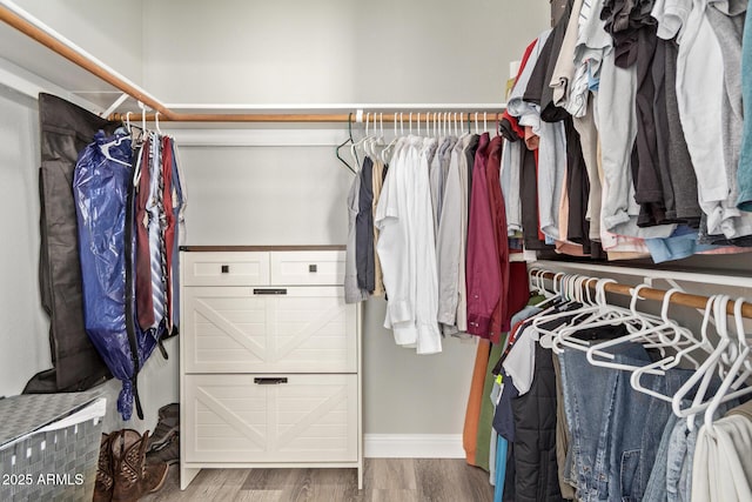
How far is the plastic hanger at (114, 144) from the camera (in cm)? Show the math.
Edges: (98, 145), (131, 165)
Real size across the line of sight ~ 15.4 cm
Size in pixels = sqrt((131 - 98)**2 + (165 - 145)**2) = 39 px
Focal length ~ 470 px
Depth = focal length * real size / size in pixels = 470 * 15.4 / 39 = 185.6 cm
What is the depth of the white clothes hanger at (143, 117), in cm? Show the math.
Edges: (139, 100), (145, 133)
Real size across the line of sight ~ 14.4 cm
Size in pixels = sqrt((145 - 139)**2 + (133 - 100)**2) = 34 px
Depth = focal length * real size / size in pixels = 470 * 14.4 / 34 = 199.1 cm
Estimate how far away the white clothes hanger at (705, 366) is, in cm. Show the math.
Edges: (727, 296), (685, 418)
Real size across the line of sight ~ 23.8 cm
Size in pixels = sqrt((727 - 685)**2 + (418 - 296)**2) = 129 px
Depth = focal length * real size / size in pixels = 470 * 23.8 / 129 = 86.7 cm
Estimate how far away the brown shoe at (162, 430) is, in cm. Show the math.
Edges: (174, 402), (159, 450)
Real size across the line of sight ~ 26.4 cm
Size in pixels = sqrt((174 - 159)**2 + (450 - 402)**2) = 50 px
Depth = focal length * real size / size in pixels = 470 * 26.4 / 50 = 248.2 cm
